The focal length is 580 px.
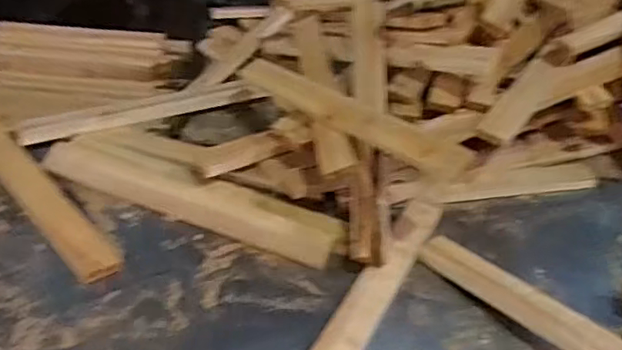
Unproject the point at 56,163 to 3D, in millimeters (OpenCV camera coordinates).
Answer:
(-415, -18, 947)

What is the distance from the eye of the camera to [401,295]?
2.703 ft

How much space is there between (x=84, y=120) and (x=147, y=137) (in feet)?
0.396

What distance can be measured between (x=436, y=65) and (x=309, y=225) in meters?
0.357

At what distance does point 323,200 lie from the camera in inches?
37.85

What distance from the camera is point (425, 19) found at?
0.994 m

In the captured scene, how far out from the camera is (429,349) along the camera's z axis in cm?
73.8

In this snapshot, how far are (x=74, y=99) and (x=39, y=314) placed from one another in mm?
771

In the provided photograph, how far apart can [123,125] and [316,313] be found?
52.9 cm

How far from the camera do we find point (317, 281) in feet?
2.687

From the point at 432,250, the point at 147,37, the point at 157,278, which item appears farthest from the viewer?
the point at 147,37

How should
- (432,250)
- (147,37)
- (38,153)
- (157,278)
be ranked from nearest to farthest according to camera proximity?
(157,278) < (432,250) < (38,153) < (147,37)

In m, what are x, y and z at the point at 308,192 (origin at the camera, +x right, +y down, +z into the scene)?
(-0.004, 0.027, 0.895)

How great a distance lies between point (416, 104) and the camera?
0.973 metres

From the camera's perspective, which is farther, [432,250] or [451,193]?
[451,193]

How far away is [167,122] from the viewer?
4.373 ft

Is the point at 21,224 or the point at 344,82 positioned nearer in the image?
the point at 21,224

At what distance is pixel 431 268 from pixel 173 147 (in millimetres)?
471

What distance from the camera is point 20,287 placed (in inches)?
29.98

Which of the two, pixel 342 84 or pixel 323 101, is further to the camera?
pixel 342 84

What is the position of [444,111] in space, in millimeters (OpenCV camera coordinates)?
(224, -107, 975)

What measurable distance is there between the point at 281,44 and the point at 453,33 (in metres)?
0.356

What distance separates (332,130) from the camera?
901 mm
